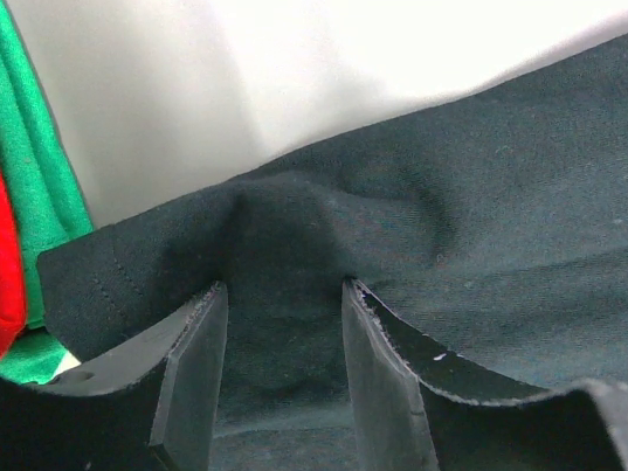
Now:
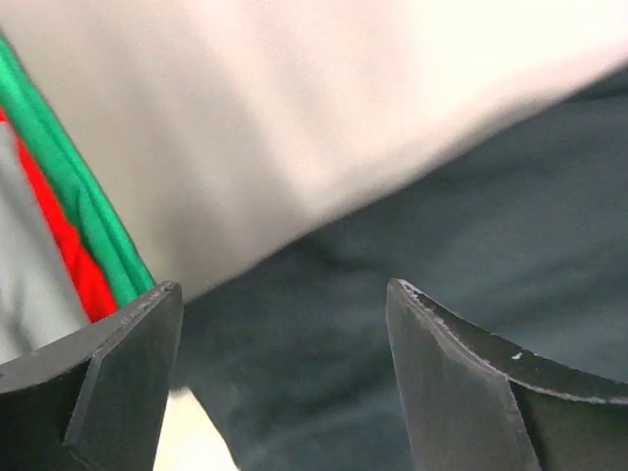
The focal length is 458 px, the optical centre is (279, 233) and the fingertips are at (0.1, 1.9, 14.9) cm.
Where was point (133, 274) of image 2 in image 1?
[49, 167]
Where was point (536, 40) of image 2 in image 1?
out of view
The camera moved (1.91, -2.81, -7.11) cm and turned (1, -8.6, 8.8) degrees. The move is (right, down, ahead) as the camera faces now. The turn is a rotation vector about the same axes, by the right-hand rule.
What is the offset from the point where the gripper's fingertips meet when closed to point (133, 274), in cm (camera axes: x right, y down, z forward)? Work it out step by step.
In image 1: (49, 167)
Lens distortion: small
Corrected for the turn = (49, 167) rotated by (-1, 8.6, -8.8) degrees = (124, 208)
Disparity in y = 208 - 274 = -66 px
Pixels from centre = 208 - 233 = -25 px
Depth = (focal length * move down - pixels from centre * move ahead) / disparity = (458 * (-2.81) - (-25) * (-7.11)) / (-66) = (-1286.98 - 177.75) / (-66) = -1464.73 / (-66) = 22.2 cm
Right of the camera = (x - centre x) * depth / focal length = (133 - 279) * 22.2 / 458 = -7.1 cm
Down from the camera = (y - centre y) * depth / focal length = (274 - 233) * 22.2 / 458 = 2.0 cm
Offset = (right, down, depth) - fingertips = (-7.1, 2.0, 22.2) - (0.1, 1.9, 14.9) = (-7.2, 0.1, 7.3) cm
Between the fingers? no
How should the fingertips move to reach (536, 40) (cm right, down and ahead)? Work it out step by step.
In image 1: out of view, so can't triangulate
Depth: about 17.0 cm
Right of the camera: about 9.7 cm
Down from the camera: about -7.3 cm
Offset = (right, down, depth) - fingertips = (9.7, -7.3, 17.0) - (0.1, 1.9, 14.9) = (9.6, -9.2, 2.1) cm
Between the fingers? no
